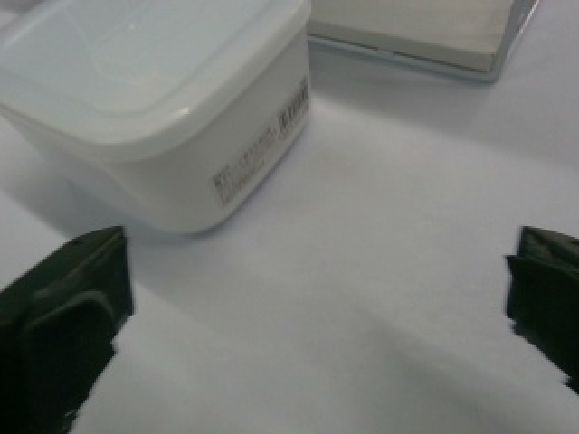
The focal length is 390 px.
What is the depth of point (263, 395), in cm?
13.1
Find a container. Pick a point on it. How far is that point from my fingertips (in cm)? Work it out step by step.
Where the fingertips would meet: at (314, 239), depth ≈ 11.2 cm
Container: at (152, 109), depth ≈ 12.0 cm
Ahead = object depth - fingertip depth = 12.0 - 11.2 = 0.8 cm
Right of the fingertips ≈ -4.9 cm
Down from the fingertips ≈ -3.9 cm
Straight-line distance = sqrt(ahead^2 + right^2 + down^2) = sqrt(0.8^2 + (-4.9)^2 + (-3.9)^2) = 6.3 cm
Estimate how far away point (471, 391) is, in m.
0.122
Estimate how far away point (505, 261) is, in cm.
14.4
